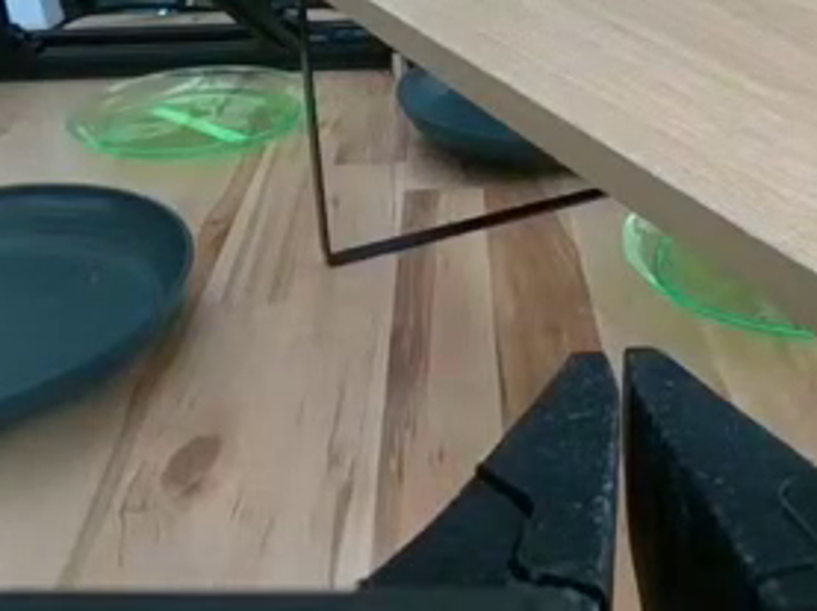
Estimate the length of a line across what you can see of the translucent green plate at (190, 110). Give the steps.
True size ≈ 14.9 cm
Edge pixels: (69, 126), (298, 103)
Apparent size = √((298 − 69)² + (126 − 103)²) = 230 px
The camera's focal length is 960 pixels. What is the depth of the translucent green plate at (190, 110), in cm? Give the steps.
Depth = focal length × true size ÷ apparent size = 960 × 14.9 ÷ 230 = 62.2 cm
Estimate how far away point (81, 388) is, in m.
0.355
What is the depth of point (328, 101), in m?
0.667
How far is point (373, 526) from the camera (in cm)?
30.8
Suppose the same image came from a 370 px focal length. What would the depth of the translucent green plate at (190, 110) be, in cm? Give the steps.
Depth = focal length × true size ÷ apparent size = 370 × 14.9 ÷ 230 = 24.0 cm
